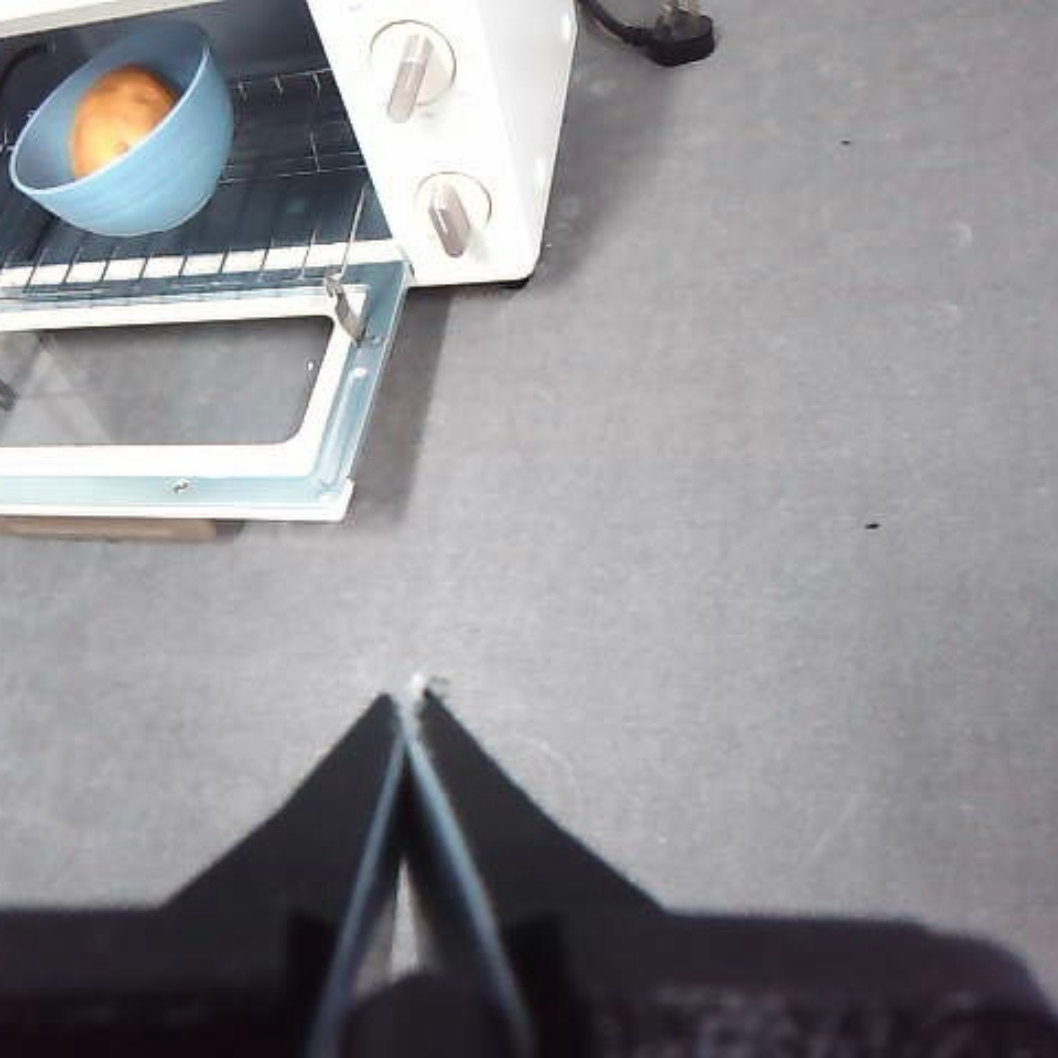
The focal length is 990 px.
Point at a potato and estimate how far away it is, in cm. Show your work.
Pixel: (124, 115)
Endpoints: (71, 160), (155, 76)
Size in the image = √((155 − 71)² + (160 − 76)²) = 119 px
Physical size ≈ 6.0 cm
Distance from the camera = focal length × physical size / size in the image = 990 × 6.0 / 119 = 49.9 cm
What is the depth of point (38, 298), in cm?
58.7
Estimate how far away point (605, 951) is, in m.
0.056
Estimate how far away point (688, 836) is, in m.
0.372
